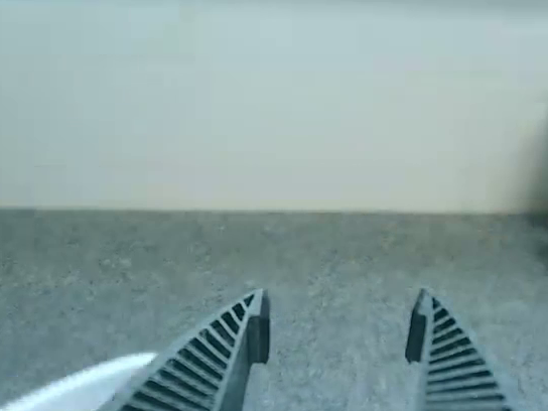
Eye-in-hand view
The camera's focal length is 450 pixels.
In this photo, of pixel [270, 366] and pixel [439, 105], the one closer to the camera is pixel [270, 366].
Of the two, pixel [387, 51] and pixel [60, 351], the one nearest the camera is pixel [60, 351].
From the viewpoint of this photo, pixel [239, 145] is 0.487 m away.
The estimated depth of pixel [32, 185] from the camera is 0.498 m.
